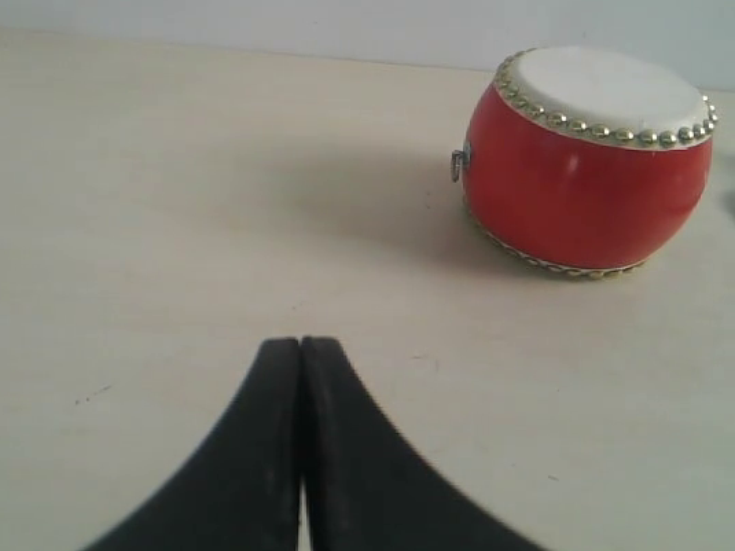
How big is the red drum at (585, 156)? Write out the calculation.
True size ≈ 14.1 cm
Edge pixels: (534, 263), (633, 59)
Size in pixels = √((633 − 534)² + (263 − 59)²) = 227 px
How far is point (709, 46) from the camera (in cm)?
63.6
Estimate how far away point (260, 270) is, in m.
0.403
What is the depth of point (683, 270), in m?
0.429
